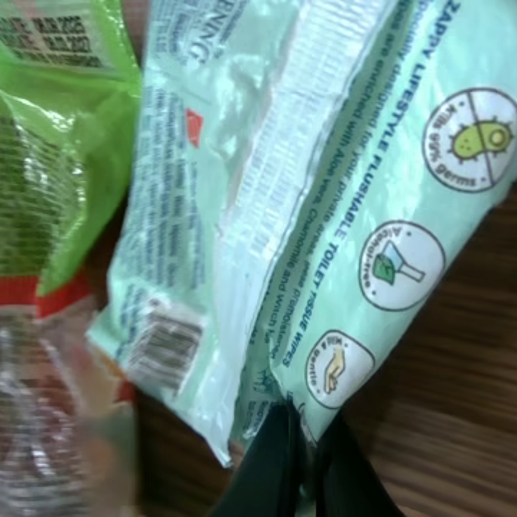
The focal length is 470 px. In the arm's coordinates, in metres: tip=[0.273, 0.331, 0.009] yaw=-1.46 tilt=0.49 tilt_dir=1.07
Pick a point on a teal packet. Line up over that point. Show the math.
Teal packet: pixel (319, 223)
Where the gripper would land: (339, 390)
Gap right in the picture: about 0.010 m (as if seen from straight overhead; perspective puts the point's pixel left of the landing spot)
Gap up in the picture: about 0.043 m
Picture right, in the arm's axes = (cos(yaw), sin(yaw)) = (cos(-1.46), sin(-1.46)) = (0.111, -0.994)
Picture up, in the arm's axes = (-sin(yaw), cos(yaw)) = (0.994, 0.111)
Move = gap right * picture right + gap up * picture up = 0.010 * (0.111, -0.994) + 0.043 * (0.994, 0.111) = (0.044, -0.005) m
New position = tip + move = (0.273, 0.331) + (0.044, -0.005) = (0.317, 0.326) m
Distance to move = sqrt(0.044^2 + (-0.005)^2) = 0.044 m
Already lined up (within 0.02 m)? 0.044 >= 0.02, so no
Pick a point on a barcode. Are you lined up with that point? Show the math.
Barcode: pixel (162, 352)
Where the gripper would land: (339, 390)
Gap right in the picture: about -0.032 m
Gap up in the picture: about 0.013 m
Picture right, in the arm's axes = (cos(yaw), sin(yaw)) = (cos(-1.46), sin(-1.46)) = (0.111, -0.994)
Picture up, in the arm's axes = (-sin(yaw), cos(yaw)) = (0.994, 0.111)
Move = gap right * picture right + gap up * picture up = -0.032 * (0.111, -0.994) + 0.013 * (0.994, 0.111) = (0.009, 0.033) m
New position = tip + move = (0.273, 0.331) + (0.009, 0.033) = (0.282, 0.364) m
Distance to move = sqrt(0.009^2 + 0.033^2) = 0.034 m
Lined up (within 0.02 m)? 0.034 >= 0.02, so no
